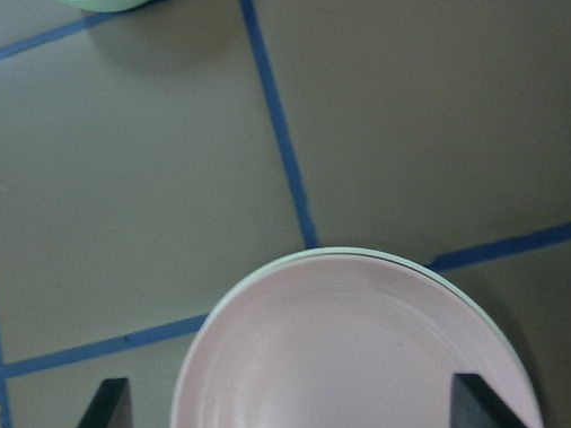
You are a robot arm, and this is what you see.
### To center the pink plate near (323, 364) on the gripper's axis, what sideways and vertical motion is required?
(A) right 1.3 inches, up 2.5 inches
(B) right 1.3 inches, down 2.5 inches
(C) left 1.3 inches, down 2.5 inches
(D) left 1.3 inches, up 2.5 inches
B

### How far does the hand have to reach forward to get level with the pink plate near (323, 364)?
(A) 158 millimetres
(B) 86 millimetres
A

